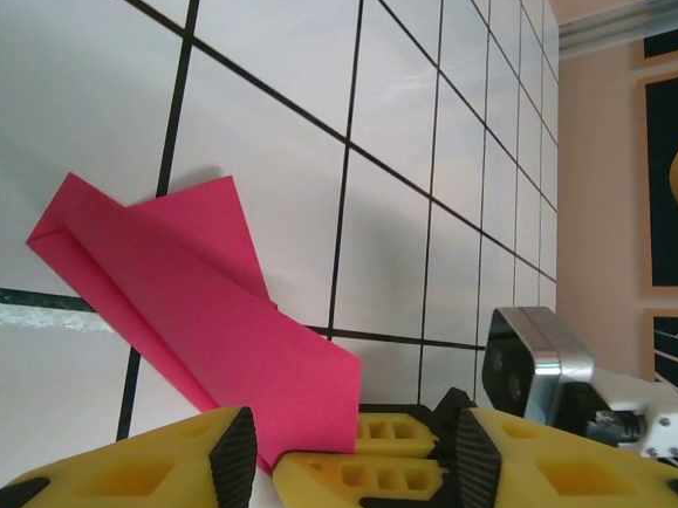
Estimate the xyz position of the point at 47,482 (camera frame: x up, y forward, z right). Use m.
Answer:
(-0.032, 0.064, -0.040)

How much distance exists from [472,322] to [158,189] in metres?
0.290

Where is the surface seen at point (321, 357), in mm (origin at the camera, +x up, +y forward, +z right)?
(-37, 164, -6)

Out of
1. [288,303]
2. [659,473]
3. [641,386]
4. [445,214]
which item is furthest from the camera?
[445,214]

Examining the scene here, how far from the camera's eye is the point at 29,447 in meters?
0.125

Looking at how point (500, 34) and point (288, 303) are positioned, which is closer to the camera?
point (288, 303)

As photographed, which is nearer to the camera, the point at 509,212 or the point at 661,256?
the point at 509,212

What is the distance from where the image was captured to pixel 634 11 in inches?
26.84

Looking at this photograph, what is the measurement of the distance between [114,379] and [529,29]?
0.610m

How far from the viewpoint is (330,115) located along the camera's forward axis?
0.237 m

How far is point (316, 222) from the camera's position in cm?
22.5

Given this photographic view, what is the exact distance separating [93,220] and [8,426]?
0.059m

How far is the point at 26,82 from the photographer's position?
0.128 m

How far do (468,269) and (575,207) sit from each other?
1.327 feet

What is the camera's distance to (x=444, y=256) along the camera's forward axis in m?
0.341

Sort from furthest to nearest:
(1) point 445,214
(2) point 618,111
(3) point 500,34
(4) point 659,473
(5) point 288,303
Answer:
(2) point 618,111 → (3) point 500,34 → (1) point 445,214 → (5) point 288,303 → (4) point 659,473

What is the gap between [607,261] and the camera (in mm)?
650

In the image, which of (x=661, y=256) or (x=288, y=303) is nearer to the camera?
(x=288, y=303)

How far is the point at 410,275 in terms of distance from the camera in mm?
298

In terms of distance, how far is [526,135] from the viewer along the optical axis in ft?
1.760

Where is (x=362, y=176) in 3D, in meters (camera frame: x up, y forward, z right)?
(0.043, 0.257, 0.013)

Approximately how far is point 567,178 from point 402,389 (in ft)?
1.824

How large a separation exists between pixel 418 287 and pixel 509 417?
0.226 metres
